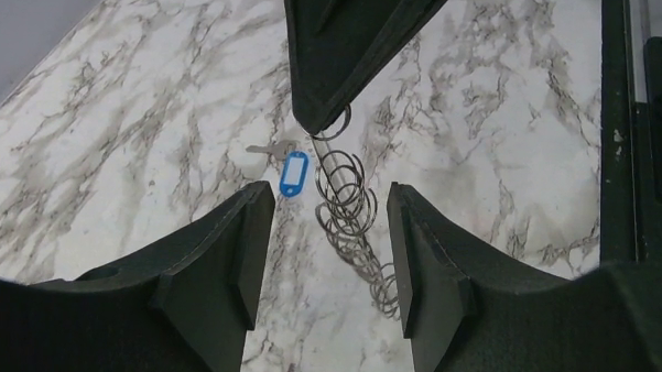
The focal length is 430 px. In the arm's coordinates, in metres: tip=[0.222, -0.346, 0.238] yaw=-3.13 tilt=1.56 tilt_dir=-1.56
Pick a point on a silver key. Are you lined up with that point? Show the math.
Silver key: at (282, 149)
Going straight down, the gripper lands at: (389, 352)
Offset right in the picture ≈ -0.098 m
Offset up in the picture ≈ 0.195 m
Picture right, in the arm's axes = (cos(yaw), sin(yaw)) = (cos(-3.13), sin(-3.13)) = (-1.000, -0.012)
Picture up, in the arm's axes = (-sin(yaw), cos(yaw)) = (0.012, -1.000)
Move = offset right · picture right + offset up · picture up = -0.098 · (-1.000, -0.012) + 0.195 · (0.012, -1.000) = (0.100, -0.194) m
New position = tip + move = (0.222, -0.346) + (0.100, -0.194) = (0.322, -0.540) m
Distance to move = √(0.100² + (-0.194)²) = 0.218 m
Lined up (within 0.02 m)? 0.218 ≥ 0.02, so no
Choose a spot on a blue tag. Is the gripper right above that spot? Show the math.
Blue tag: at (292, 182)
Going straight down, the gripper lands at: (389, 352)
Offset right in the picture ≈ -0.083 m
Offset up in the picture ≈ 0.152 m
Picture right, in the arm's axes = (cos(yaw), sin(yaw)) = (cos(-3.13), sin(-3.13)) = (-1.000, -0.012)
Picture up, in the arm's axes = (-sin(yaw), cos(yaw)) = (0.012, -1.000)
Move = offset right · picture right + offset up · picture up = -0.083 · (-1.000, -0.012) + 0.152 · (0.012, -1.000) = (0.085, -0.151) m
New position = tip + move = (0.222, -0.346) + (0.085, -0.151) = (0.307, -0.497) m
Distance to move = √(0.085² + (-0.151)²) = 0.173 m
Lined up (within 0.02 m)? 0.173 ≥ 0.02, so no
